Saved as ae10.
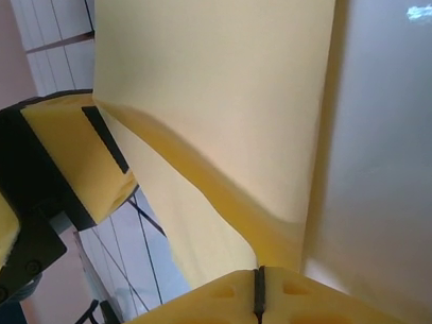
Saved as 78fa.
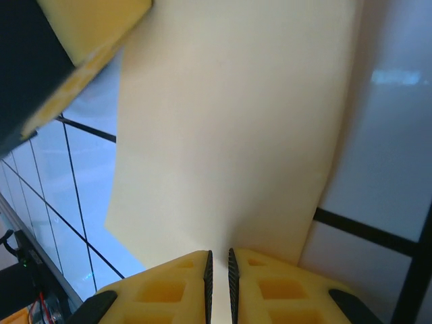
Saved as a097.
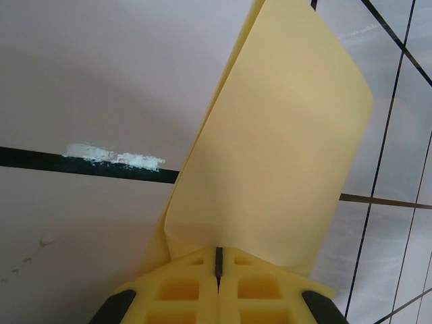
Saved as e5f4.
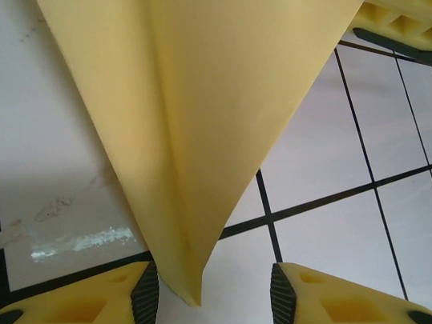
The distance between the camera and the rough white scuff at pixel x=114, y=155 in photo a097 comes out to sixty-nine millimetres.
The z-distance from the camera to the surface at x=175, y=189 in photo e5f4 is one hundred one millimetres.
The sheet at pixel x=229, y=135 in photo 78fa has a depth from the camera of eighty-three millimetres.
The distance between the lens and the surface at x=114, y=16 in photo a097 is sixty-four millimetres.
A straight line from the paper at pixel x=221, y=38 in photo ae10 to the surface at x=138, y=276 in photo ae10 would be two hundred fifty-nine millimetres long.
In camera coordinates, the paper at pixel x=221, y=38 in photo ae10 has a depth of ninety-five millimetres.
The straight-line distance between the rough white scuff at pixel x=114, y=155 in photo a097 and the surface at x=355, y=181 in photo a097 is one hundred thirty-nine millimetres.
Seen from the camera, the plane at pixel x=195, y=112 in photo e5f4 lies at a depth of ninety-six millimetres.
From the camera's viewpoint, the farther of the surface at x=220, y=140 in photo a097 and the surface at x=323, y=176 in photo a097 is the surface at x=323, y=176 in photo a097.
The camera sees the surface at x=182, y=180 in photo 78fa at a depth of one hundred six millimetres.
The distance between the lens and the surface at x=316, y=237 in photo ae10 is ninety-six millimetres.
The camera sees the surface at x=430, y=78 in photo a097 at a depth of two hundred eleven millimetres.
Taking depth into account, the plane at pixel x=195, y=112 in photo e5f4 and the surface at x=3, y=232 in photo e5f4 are sixty-two millimetres apart.
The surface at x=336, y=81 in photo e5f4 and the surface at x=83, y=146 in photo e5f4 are one hundred sixty-five millimetres apart.
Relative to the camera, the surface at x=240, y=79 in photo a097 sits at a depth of ninety-one millimetres.
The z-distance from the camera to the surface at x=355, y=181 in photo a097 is one hundred fifty-five millimetres.
